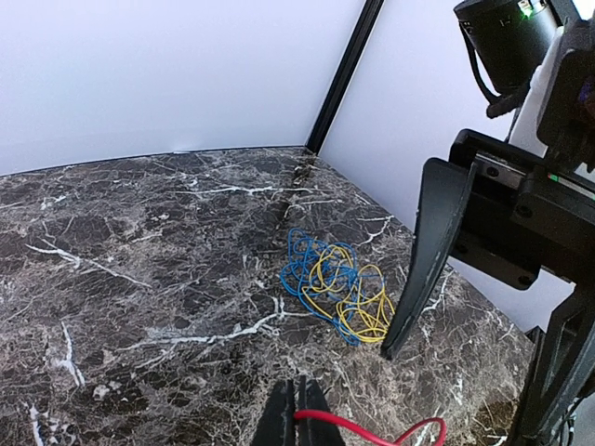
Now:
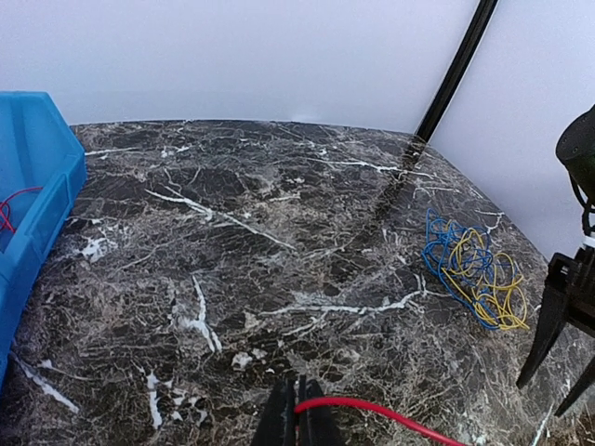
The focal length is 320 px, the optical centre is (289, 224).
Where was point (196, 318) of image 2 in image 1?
[64, 358]
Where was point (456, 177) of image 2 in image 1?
[341, 187]
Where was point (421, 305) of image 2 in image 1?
[276, 327]
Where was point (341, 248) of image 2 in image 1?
[196, 281]
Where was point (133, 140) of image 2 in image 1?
[18, 195]
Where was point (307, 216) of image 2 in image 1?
[166, 252]
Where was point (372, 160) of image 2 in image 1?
[245, 183]
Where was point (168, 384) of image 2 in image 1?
[45, 414]
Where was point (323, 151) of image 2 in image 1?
[194, 182]
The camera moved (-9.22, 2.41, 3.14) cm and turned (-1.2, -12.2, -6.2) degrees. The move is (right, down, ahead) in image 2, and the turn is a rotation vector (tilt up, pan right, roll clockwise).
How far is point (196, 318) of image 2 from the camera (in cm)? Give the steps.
Same point in image 1: (64, 358)
Lens distortion: too large to triangulate
Estimated depth ≈ 23.1 cm
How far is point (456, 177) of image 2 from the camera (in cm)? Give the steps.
Same point in image 1: (341, 187)
Lens distortion: too large to triangulate
Estimated depth ≈ 60.8 cm
